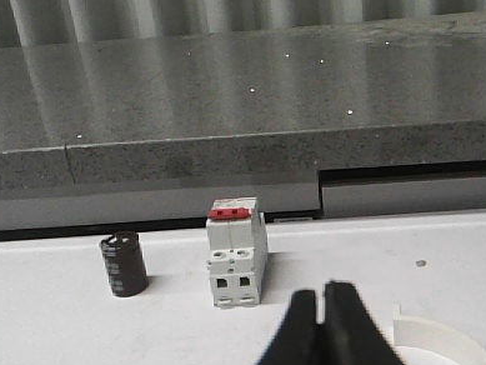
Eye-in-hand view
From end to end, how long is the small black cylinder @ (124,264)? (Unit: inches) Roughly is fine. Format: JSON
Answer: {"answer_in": 2}
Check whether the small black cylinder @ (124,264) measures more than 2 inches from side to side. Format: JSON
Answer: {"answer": false}
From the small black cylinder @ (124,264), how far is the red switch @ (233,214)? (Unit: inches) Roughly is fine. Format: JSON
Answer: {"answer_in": 4}
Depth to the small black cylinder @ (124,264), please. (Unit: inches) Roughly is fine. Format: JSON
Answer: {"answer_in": 20}
